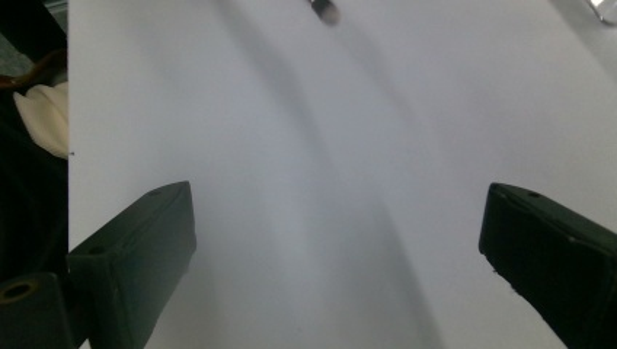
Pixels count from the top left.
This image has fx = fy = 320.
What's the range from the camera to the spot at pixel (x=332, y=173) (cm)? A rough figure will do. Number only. 17
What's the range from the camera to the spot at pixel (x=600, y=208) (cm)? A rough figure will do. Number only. 15
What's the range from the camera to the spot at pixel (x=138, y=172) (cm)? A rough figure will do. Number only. 17
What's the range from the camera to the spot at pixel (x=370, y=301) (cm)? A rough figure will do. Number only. 15
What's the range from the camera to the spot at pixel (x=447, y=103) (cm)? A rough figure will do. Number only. 18
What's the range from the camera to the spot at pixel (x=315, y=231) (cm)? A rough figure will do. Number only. 16
